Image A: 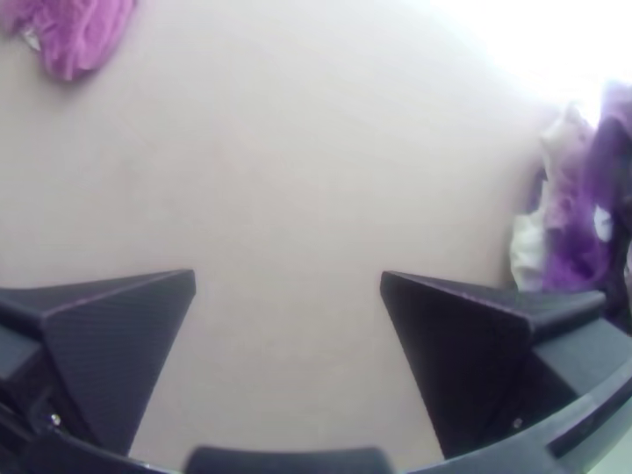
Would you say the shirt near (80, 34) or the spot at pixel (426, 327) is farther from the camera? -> The shirt near (80, 34).
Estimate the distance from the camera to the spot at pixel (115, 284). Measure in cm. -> 6.4 centimeters.
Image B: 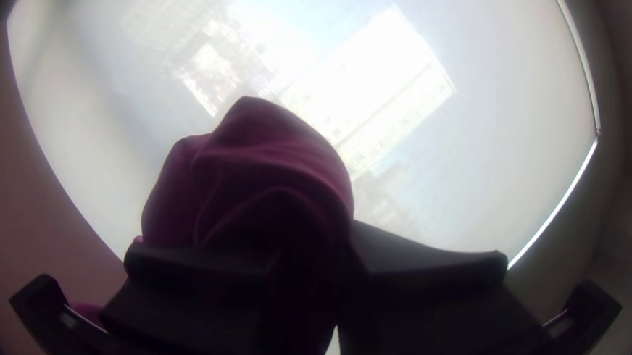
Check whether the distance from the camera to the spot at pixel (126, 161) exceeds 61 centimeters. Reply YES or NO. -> NO.
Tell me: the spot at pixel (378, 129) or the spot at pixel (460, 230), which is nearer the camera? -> The spot at pixel (378, 129).
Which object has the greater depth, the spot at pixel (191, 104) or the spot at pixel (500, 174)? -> The spot at pixel (500, 174).
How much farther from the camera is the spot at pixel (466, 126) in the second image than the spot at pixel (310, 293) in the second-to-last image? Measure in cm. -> 17.9 centimeters.
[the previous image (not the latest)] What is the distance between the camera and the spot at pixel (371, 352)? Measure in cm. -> 25.1 centimeters.
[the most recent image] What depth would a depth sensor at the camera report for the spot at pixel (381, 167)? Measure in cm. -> 44.0 centimeters.
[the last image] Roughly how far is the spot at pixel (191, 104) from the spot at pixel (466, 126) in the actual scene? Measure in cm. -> 52.1 centimeters.
